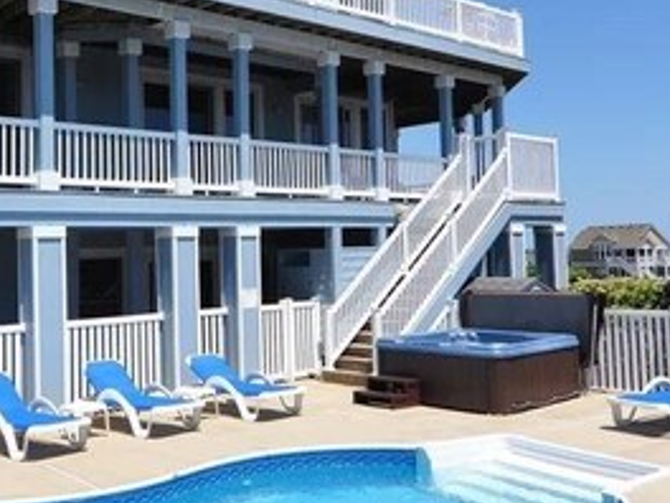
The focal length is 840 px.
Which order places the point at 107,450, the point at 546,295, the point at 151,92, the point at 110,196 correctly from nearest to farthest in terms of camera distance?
the point at 107,450, the point at 110,196, the point at 546,295, the point at 151,92

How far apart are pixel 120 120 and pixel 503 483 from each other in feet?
32.5

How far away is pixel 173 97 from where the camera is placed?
13.2 meters

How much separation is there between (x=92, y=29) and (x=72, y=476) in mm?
8063

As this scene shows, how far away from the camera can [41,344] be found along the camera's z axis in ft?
35.7

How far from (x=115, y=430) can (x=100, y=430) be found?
0.20m

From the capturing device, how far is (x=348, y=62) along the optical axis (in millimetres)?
18265

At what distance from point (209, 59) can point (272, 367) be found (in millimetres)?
6816

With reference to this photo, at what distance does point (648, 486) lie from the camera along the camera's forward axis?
8.49 m

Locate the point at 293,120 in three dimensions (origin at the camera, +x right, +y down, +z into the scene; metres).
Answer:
(-1.05, -3.14, 19.90)

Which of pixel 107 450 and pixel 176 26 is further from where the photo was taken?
pixel 176 26

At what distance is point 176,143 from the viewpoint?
13047mm

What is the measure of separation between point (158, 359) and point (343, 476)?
421cm

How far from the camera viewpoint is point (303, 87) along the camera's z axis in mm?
19782

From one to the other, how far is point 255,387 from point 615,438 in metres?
4.55

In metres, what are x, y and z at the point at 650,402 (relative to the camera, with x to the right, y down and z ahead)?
(3.75, 1.79, 10.82)

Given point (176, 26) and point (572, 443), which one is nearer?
point (572, 443)

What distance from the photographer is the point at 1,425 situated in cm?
929

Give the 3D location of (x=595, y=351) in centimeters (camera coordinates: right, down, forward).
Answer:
(405, 155, 1406)

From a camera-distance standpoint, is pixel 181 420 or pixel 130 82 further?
pixel 130 82

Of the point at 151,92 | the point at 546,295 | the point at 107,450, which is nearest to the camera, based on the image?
the point at 107,450

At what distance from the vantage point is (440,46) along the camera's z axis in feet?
57.2

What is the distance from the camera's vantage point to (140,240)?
15498mm
